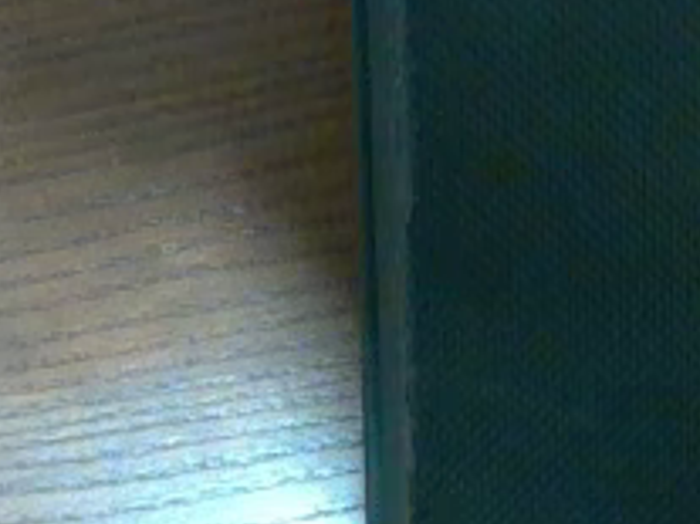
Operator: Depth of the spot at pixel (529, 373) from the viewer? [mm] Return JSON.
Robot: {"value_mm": 97}
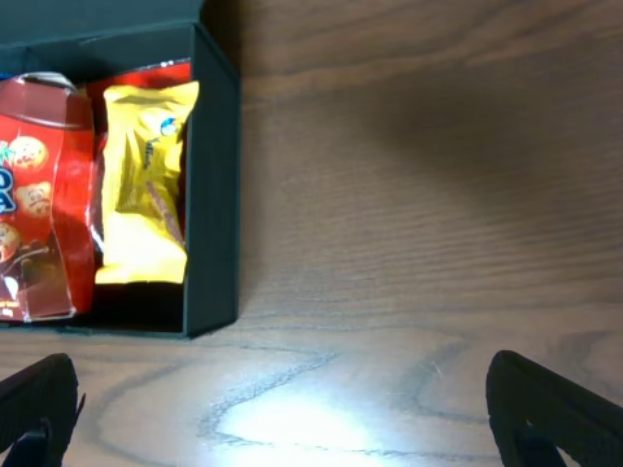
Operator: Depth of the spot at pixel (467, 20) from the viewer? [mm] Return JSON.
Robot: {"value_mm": 290}
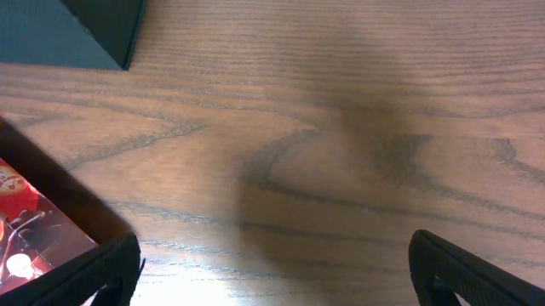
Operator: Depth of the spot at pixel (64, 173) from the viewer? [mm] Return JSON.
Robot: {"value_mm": 185}
